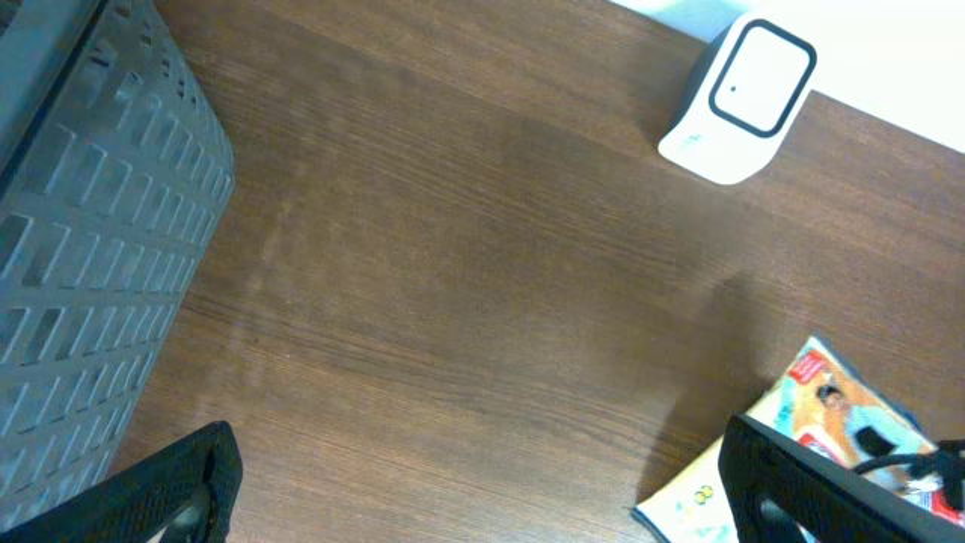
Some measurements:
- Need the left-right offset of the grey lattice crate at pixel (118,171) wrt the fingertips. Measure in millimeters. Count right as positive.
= -174
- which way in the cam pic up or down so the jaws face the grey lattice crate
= up
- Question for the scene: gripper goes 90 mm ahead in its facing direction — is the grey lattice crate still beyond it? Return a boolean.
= True
